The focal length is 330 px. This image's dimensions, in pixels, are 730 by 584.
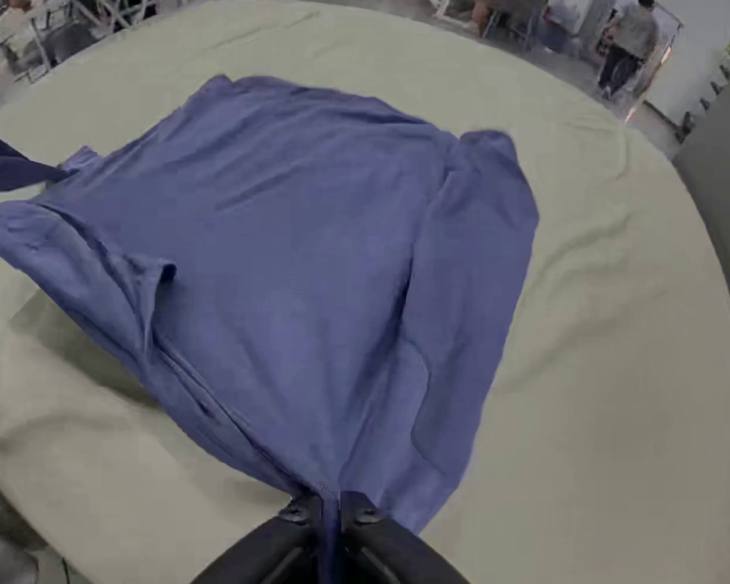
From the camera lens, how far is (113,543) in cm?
13.7

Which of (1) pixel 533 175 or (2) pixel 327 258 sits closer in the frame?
(2) pixel 327 258

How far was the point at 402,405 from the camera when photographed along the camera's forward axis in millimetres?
167

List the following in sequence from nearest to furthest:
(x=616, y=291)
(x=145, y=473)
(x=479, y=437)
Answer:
(x=145, y=473)
(x=479, y=437)
(x=616, y=291)

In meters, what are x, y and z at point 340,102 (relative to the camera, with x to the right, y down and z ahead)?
(-0.028, -0.272, 0.434)

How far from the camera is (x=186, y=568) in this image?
142mm

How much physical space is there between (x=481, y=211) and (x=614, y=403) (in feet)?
0.762

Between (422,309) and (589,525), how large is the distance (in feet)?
0.809

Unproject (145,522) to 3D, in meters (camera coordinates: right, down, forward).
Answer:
(-0.146, 0.150, 0.152)

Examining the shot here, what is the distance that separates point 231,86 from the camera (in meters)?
0.436

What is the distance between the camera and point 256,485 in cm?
18.5

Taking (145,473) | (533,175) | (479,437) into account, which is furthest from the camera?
(533,175)

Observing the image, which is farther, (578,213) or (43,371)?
(578,213)

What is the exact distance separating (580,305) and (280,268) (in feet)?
1.034

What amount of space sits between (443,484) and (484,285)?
142mm

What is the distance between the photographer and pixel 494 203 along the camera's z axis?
274 millimetres

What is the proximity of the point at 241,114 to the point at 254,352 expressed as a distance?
0.344 meters

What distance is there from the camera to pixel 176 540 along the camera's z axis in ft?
0.497

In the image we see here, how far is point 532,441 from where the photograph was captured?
0.235 metres

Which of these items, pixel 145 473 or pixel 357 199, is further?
pixel 357 199

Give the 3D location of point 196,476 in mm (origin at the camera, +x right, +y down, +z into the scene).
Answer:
(-111, 120, 179)

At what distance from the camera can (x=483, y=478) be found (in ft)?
0.701

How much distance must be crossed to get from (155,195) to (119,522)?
0.250 meters
